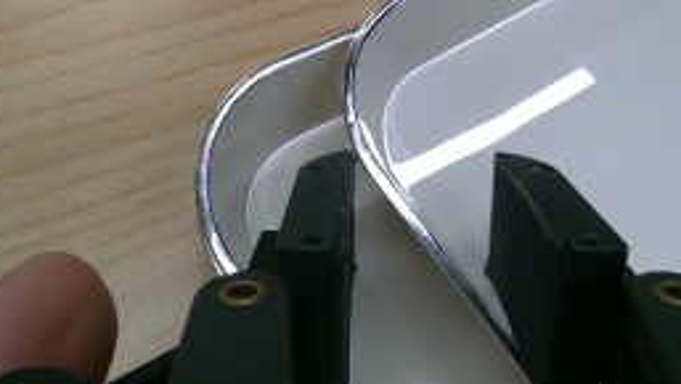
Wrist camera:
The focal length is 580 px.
(1) Find the distance between the point at (539, 117) and the camera.
Solution: 12.8 centimeters
(2) Can you tell how far the point at (645, 96) is from the camera?
Solution: 13.3 centimeters
(3) I'd like the distance from the camera to the point at (311, 229).
Solution: 7.3 centimeters
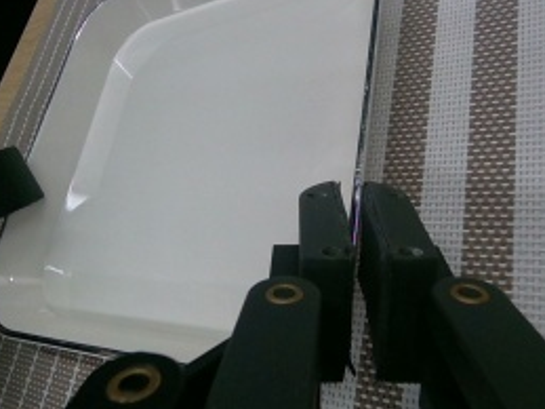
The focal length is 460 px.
(4) Find the distance between the point at (26, 201) and the camera.
Solution: 18.7 centimeters
(5) Can you tell how far the point at (91, 287) is from the camera?
Solution: 17.6 centimeters
(6) I'd like the distance from the camera to the point at (110, 138).
Solution: 20.0 centimeters
